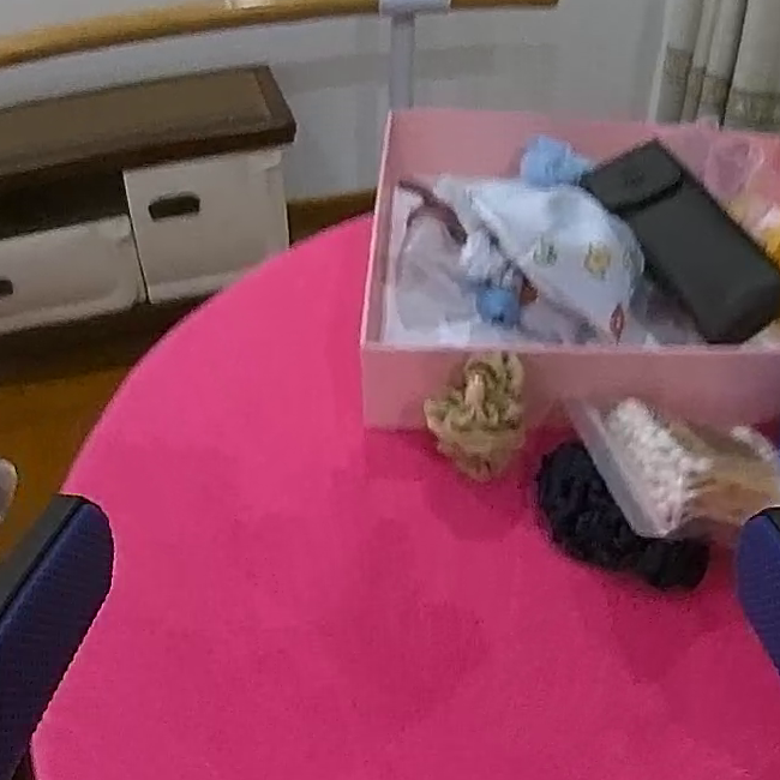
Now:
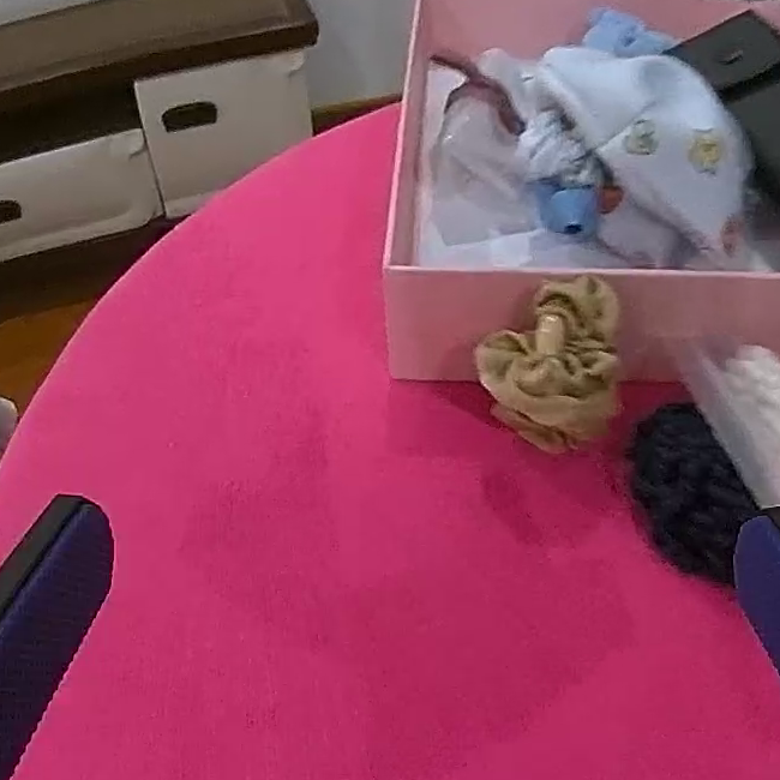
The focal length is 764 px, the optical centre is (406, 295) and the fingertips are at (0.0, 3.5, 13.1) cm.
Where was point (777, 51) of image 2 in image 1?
[671, 173]
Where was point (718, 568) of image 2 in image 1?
[601, 556]
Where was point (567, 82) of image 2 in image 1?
[494, 211]
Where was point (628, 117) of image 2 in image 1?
[537, 237]
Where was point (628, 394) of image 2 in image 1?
[537, 436]
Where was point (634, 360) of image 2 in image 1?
[542, 413]
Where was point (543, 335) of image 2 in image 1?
[469, 391]
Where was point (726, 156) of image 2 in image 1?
[613, 264]
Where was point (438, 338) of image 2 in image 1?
[398, 396]
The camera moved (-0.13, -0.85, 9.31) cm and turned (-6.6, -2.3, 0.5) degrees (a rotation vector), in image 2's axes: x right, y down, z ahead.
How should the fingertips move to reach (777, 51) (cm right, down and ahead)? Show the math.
Match in image 1: (671, 173)
Lens distortion: too large to triangulate
Depth by eye ≈ 28.1 cm
Right of the camera ≈ 15.5 cm
Down from the camera ≈ -10.2 cm
From the fingertips = (right, down, depth) − fingertips = (15.5, -10.2, 28.1) − (0.0, 3.5, 13.1) = (15.5, -13.7, 15.0) cm
Between the fingers? no
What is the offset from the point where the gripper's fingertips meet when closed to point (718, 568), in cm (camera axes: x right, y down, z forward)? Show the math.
Match in image 1: (601, 556)
Lens distortion: large, but it has little effect on this depth
With the camera's turn undone = (601, 556) rotated by (6.6, 2.3, -0.5) degrees = (629, 462)
Shift in y = 462 − 568 = -106 px
Pixels from centre = 462 − 295 = 167 px
Depth = (focal length × move down − pixels from centre × move ahead) / shift = (764 × (-0.85) − 167 × 9.31) / (-106) = (-649.4 − 1554.77) / (-106) = -2204.17 / (-106) = 20.8 cm
Right of the camera ≈ 9.5 cm
Down from the camera ≈ 8.3 cm
From the fingertips = (right, down, depth) − fingertips = (9.5, 8.3, 20.8) − (0.0, 3.5, 13.1) = (9.5, 4.8, 7.7) cm
Between the fingers? no
